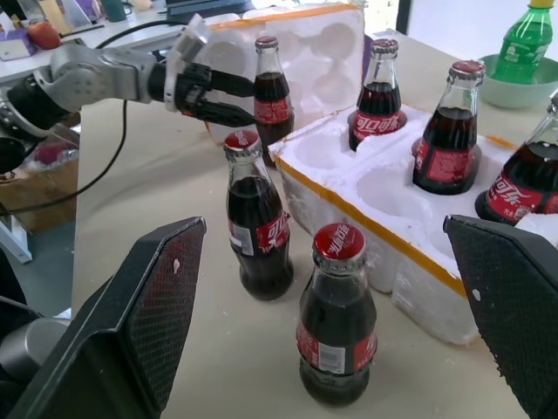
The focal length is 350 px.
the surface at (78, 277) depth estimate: 396mm.
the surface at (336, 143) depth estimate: 403mm.
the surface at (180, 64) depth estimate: 398mm.
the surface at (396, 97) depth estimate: 374mm.
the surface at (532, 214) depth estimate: 274mm.
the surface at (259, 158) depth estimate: 270mm.
